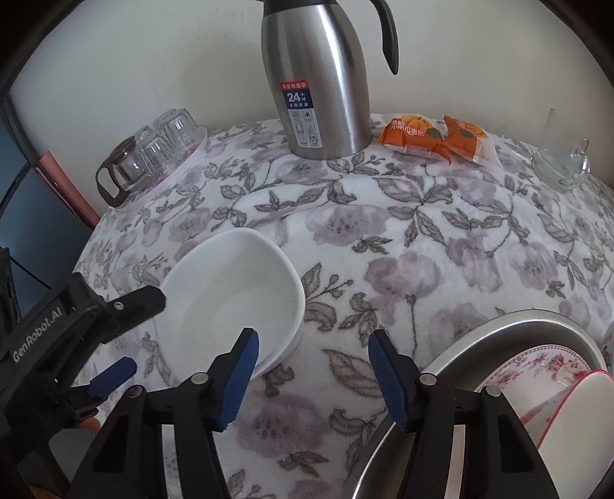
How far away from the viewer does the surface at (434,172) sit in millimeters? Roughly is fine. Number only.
240
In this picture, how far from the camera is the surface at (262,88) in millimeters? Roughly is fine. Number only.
359
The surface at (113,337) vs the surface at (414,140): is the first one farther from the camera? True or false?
false
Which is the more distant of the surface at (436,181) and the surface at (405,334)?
surface at (436,181)
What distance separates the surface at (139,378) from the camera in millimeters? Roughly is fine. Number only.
187
